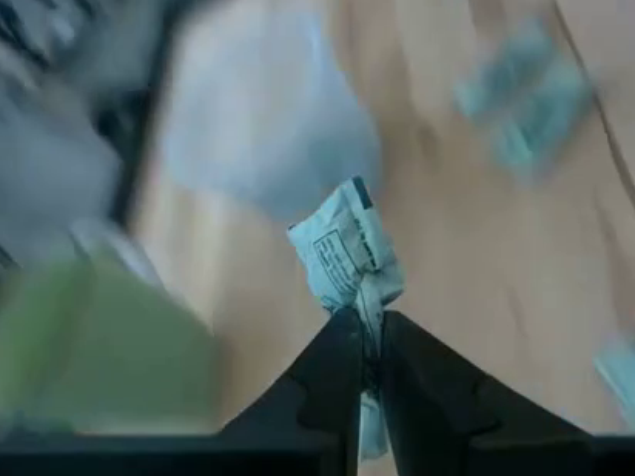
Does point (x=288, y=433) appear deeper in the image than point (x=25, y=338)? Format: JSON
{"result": false}
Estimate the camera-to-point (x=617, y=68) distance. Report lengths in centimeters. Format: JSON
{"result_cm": 22.6}
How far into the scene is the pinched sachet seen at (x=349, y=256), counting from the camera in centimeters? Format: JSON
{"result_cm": 10.8}
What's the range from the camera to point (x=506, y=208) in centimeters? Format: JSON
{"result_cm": 22.8}
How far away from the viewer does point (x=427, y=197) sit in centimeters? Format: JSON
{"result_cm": 25.8}
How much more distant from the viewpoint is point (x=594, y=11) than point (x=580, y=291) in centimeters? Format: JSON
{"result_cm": 5.5}
